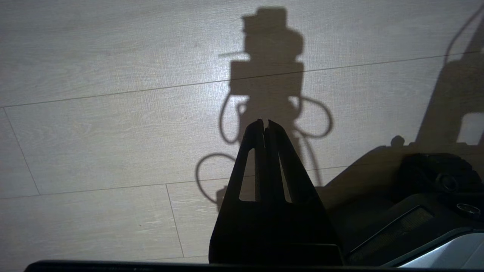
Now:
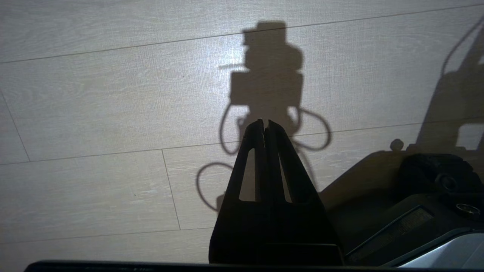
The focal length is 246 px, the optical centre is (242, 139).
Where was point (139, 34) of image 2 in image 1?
[144, 80]
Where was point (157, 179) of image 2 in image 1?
[161, 211]
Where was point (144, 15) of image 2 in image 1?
[149, 62]
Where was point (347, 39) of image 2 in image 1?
[341, 83]
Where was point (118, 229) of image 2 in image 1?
[124, 256]
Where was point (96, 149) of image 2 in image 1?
[103, 183]
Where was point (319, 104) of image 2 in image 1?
[315, 143]
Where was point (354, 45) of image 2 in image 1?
[348, 89]
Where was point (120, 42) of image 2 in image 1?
[125, 87]
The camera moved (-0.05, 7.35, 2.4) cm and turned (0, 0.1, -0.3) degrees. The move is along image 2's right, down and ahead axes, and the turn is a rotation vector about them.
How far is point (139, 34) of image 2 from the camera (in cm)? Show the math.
Match in image 1: (144, 80)
Lens distortion: small
With the camera's turn undone = (144, 80) rotated by (0, -0.1, 0.3) degrees = (144, 79)
Shift in y = 79 - 34 = 45 px
Pixels from centre = 79 - 139 = -60 px
Depth = (focal length * move down - pixels from centre * move ahead) / shift = (246 * 7.35 - (-60) * 2.4) / 45 = (1808.1 - (-144)) / 45 = 1952.1 / 45 = 43.4 cm
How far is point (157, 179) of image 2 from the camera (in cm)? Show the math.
Match in image 1: (161, 211)
Lens distortion: small
With the camera's turn undone = (161, 211) rotated by (0, -0.1, 0.3) degrees = (160, 211)
Shift in y = 211 - 179 = 32 px
Pixels from centre = 211 - 139 = 72 px
Depth = (focal length * move down - pixels from centre * move ahead) / shift = (246 * 7.35 - 72 * 2.4) / 32 = (1808.1 - 172.8) / 32 = 1635.3 / 32 = 51.1 cm
